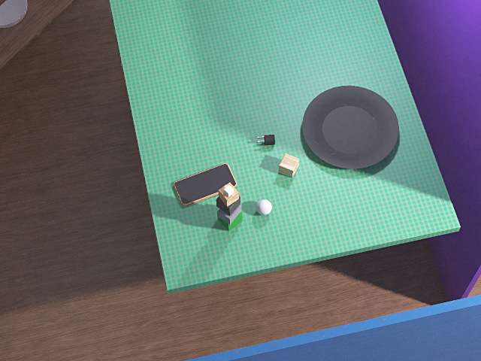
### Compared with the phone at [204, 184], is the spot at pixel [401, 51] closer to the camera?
nope

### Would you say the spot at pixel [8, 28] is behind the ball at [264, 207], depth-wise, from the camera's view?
yep

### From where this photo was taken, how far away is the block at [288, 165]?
about 238cm

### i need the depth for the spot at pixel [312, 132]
about 245cm

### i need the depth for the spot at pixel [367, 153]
about 243cm

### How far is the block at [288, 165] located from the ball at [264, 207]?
about 13cm

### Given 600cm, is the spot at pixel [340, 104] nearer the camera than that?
yep

